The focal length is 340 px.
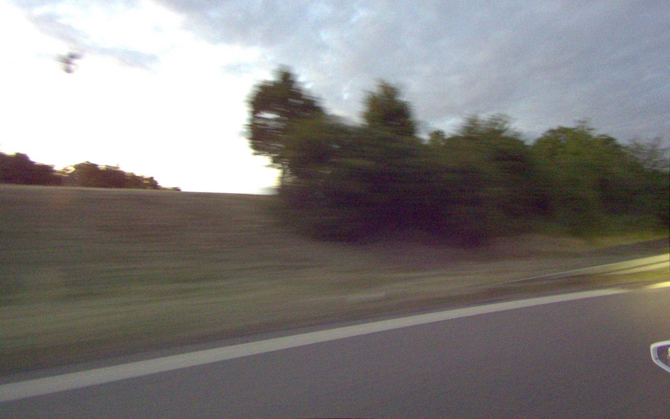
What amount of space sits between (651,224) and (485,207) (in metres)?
12.6

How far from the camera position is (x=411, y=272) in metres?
8.09

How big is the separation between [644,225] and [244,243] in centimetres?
1986

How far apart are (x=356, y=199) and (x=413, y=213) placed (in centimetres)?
315

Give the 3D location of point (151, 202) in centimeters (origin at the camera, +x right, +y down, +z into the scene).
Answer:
(-524, -25, 967)

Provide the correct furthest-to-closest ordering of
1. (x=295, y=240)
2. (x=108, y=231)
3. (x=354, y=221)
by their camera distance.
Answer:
1. (x=354, y=221)
2. (x=295, y=240)
3. (x=108, y=231)

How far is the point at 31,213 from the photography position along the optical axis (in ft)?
25.3

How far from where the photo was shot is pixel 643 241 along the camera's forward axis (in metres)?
16.1

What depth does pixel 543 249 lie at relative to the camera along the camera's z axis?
12791mm

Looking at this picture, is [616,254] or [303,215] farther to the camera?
[616,254]

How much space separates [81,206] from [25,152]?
278 ft

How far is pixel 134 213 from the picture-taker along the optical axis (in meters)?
8.87

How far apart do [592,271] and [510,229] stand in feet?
19.0

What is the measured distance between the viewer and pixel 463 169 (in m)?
11.8

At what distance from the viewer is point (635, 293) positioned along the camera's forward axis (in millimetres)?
6410

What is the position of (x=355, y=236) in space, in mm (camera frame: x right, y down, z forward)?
(553, 722, 10602)

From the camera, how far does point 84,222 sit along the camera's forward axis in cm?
798

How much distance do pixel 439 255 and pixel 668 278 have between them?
17.4ft

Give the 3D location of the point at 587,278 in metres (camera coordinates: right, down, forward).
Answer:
(5.47, 1.39, 7.54)

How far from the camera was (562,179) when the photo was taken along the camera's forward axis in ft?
53.8

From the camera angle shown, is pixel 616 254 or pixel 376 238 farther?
pixel 616 254

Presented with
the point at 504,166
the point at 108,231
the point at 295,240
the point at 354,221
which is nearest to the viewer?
the point at 108,231

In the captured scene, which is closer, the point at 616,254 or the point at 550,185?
the point at 616,254
